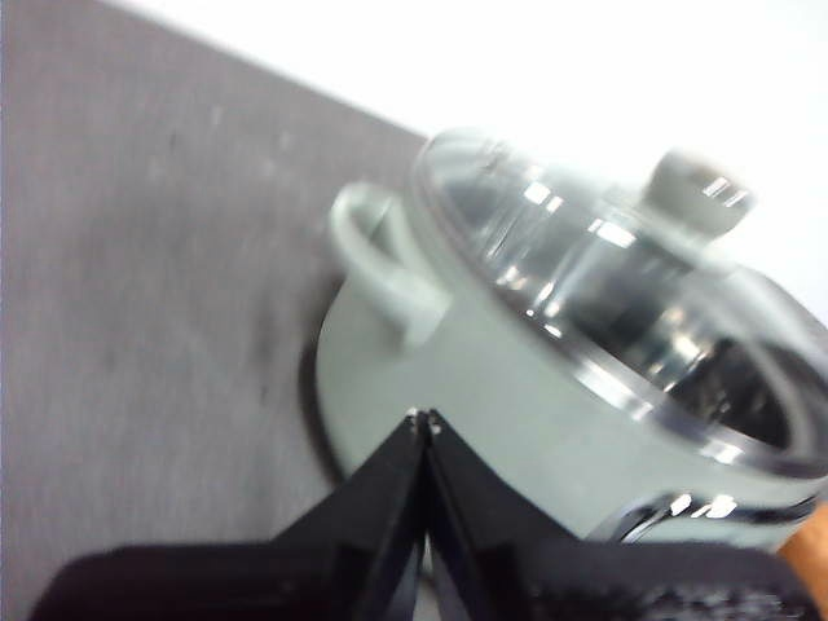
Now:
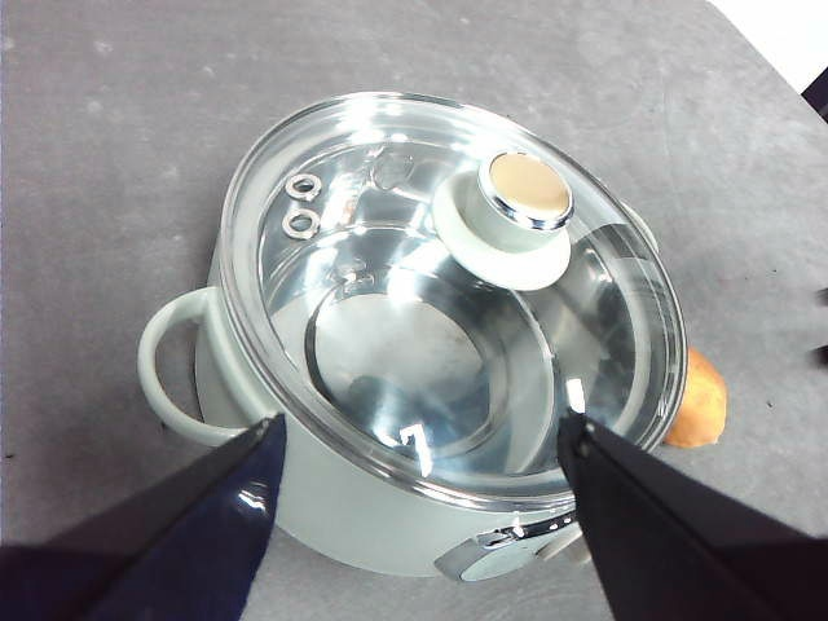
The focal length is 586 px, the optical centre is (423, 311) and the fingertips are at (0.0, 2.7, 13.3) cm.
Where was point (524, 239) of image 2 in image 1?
[708, 214]
